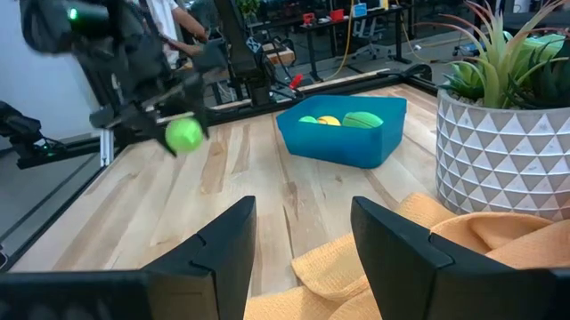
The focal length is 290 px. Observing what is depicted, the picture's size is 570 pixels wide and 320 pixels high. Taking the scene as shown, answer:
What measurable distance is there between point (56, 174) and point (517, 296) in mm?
3861

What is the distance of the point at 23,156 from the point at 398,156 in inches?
34.79

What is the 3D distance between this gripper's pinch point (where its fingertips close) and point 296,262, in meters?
0.20

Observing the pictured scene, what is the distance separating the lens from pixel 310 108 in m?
0.55

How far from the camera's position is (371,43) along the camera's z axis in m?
4.57

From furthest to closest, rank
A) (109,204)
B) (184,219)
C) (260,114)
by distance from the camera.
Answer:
(260,114) → (109,204) → (184,219)

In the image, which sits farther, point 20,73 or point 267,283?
point 20,73

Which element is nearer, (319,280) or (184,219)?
(319,280)

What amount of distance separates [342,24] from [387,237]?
4.52 m

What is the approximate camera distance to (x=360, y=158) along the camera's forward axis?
16.39 inches

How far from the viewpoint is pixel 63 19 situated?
288mm

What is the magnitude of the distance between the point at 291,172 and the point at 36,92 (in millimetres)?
4187

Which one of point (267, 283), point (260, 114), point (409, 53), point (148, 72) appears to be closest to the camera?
point (267, 283)

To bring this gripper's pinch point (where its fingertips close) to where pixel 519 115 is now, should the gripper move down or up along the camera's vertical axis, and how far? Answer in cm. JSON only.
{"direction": "up", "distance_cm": 5.2}

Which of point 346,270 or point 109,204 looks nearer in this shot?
point 346,270

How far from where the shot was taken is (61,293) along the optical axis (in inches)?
1.42

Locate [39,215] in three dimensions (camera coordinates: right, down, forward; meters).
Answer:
(-1.976, 0.455, 2.321)

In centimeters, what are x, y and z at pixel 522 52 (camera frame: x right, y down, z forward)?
(18.6, -8.3, 22.3)

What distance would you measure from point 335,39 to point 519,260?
459.7 centimetres

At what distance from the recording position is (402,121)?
1.450ft

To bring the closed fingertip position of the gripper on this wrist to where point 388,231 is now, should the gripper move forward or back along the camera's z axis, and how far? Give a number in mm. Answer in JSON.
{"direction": "back", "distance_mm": 27}

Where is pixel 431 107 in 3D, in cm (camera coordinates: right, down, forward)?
(29.4, -10.4, 57.3)

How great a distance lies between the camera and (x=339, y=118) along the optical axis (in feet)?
1.76

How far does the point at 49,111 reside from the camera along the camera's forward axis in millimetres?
3466

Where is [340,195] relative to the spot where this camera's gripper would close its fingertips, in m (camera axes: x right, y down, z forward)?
(0.064, 0.028, 0.270)

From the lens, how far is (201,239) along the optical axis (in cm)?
7.2

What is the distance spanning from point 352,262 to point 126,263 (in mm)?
262
